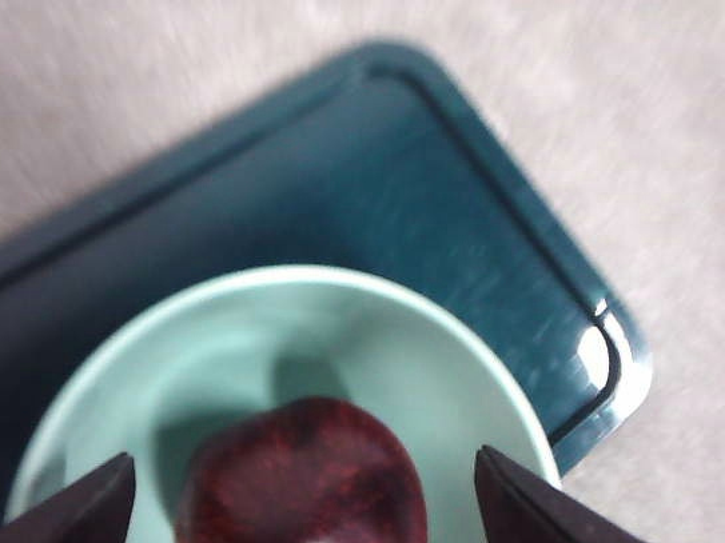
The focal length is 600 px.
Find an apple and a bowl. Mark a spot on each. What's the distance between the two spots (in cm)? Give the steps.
Apple: at (302, 530), depth ≈ 13.0 cm
Bowl: at (242, 343), depth ≈ 18.7 cm
Difference across the image ≈ 4.2 cm
Depth difference = 18.7 − 13.0 = 5.7 cm
Straight-line distance = √(difference across the image² + depth difference²) = √(4.2² + 5.7²) = 7.1 cm
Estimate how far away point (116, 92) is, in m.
0.207
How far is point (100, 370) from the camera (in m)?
0.139
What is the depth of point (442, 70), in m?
0.229
